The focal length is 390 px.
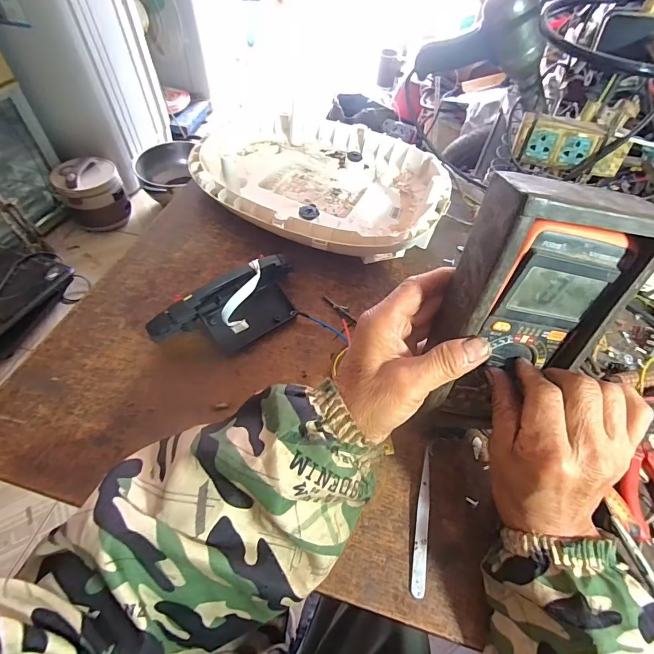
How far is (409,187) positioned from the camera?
584 mm

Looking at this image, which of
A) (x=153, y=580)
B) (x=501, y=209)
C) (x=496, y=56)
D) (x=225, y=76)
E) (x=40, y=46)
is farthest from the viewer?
(x=225, y=76)

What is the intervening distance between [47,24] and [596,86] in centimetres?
155.7

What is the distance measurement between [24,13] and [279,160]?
121.3cm

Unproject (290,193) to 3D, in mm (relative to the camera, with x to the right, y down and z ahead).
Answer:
(-52, -193, 576)

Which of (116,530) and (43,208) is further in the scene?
(43,208)

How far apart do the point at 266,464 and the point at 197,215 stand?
401mm

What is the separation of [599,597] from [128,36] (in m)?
2.034

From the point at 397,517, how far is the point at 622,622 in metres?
0.164

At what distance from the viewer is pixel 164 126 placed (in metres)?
1.860

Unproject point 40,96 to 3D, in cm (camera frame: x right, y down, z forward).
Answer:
(-94.3, -76.3, 136.1)

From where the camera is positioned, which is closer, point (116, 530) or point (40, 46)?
point (116, 530)

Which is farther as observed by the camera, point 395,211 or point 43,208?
point 43,208

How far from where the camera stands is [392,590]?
0.312m

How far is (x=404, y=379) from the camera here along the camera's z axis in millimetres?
254

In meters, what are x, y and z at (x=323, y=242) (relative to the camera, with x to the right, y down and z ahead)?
(-0.003, -0.098, 0.457)

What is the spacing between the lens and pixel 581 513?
259 millimetres

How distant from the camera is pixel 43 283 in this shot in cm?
130.9

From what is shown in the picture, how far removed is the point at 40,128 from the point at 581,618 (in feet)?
6.037

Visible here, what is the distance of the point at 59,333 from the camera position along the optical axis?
42.3cm

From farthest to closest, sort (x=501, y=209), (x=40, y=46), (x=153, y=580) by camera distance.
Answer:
1. (x=40, y=46)
2. (x=153, y=580)
3. (x=501, y=209)

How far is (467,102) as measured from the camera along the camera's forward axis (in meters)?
1.738

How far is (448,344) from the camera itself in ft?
0.874
